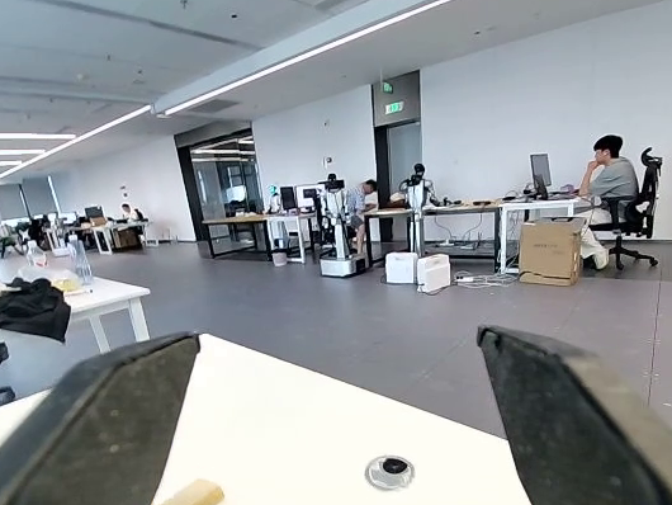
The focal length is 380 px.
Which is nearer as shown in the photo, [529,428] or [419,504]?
[529,428]

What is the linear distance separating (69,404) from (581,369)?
0.084 meters

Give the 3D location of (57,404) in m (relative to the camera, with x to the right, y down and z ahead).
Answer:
(-0.046, 0.025, 0.063)

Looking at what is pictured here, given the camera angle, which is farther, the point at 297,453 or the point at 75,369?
the point at 297,453

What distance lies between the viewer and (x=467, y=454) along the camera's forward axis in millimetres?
362

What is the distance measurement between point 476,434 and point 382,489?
0.122m

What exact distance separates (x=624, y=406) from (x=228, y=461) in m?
0.446

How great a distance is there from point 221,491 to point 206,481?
0.021 m

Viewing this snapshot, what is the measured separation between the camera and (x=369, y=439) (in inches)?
16.08

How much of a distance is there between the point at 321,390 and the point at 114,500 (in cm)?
49.4

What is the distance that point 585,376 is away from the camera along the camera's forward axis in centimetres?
6.2

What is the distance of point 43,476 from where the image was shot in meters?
0.047

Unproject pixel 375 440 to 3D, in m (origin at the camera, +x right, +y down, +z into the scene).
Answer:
(0.044, 0.208, 0.404)

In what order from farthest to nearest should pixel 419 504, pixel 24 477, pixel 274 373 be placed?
1. pixel 274 373
2. pixel 419 504
3. pixel 24 477

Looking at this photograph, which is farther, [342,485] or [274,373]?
[274,373]

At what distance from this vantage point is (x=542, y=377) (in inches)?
2.68

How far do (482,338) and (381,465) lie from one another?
337mm

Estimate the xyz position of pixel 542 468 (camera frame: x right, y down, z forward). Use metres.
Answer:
(0.038, 0.040, 0.066)

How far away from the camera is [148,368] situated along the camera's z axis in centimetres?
7.4

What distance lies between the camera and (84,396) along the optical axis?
6.1cm

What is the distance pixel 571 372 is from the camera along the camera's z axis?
2.46 inches

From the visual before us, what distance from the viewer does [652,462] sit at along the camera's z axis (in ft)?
0.156

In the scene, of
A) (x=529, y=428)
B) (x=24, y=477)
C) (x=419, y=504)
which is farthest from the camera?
(x=419, y=504)
